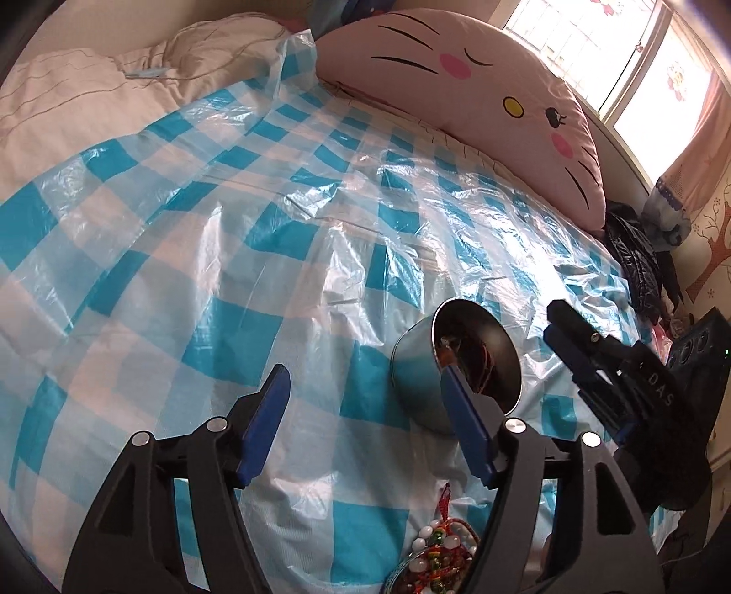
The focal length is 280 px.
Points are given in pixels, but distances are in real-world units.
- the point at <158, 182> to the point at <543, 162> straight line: 35 in
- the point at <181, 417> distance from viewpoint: 5 in
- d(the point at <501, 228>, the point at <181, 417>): 21 in
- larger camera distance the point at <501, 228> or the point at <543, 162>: the point at <543, 162>
